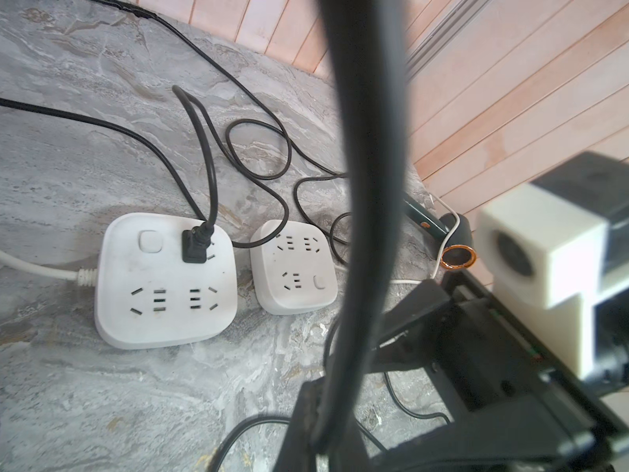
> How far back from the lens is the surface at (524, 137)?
60 cm
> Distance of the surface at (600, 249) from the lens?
7 cm
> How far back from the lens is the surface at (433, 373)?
16 cm
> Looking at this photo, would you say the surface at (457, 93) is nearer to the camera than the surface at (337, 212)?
No
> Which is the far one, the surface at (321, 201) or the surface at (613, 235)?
The surface at (321, 201)
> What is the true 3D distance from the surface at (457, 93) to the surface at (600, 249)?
74 cm
